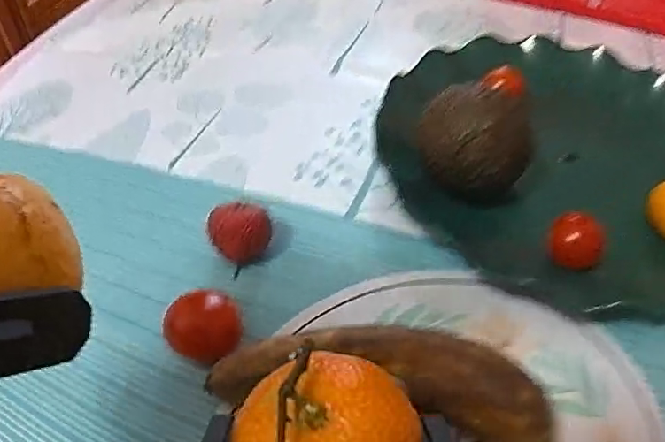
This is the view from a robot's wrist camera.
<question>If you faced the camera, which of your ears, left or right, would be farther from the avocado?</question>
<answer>right</answer>
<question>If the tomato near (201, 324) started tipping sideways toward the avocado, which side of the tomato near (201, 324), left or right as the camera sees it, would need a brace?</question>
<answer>right</answer>
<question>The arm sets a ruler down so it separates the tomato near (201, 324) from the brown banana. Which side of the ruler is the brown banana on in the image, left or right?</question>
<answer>right</answer>
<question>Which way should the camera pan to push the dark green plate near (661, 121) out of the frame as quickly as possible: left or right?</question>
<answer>left</answer>
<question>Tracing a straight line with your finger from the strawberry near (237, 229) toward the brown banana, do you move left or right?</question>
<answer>right</answer>
